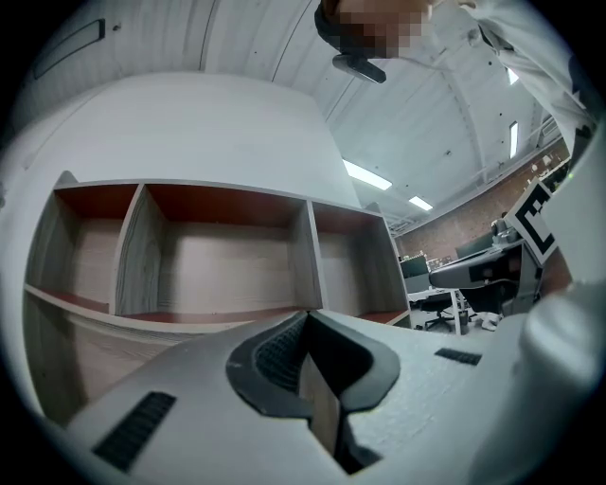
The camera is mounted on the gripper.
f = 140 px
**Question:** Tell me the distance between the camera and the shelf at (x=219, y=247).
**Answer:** Approx. 290 mm

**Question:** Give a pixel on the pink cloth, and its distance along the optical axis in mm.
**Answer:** No pink cloth in view

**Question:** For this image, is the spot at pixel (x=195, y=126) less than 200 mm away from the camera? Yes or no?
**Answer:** No

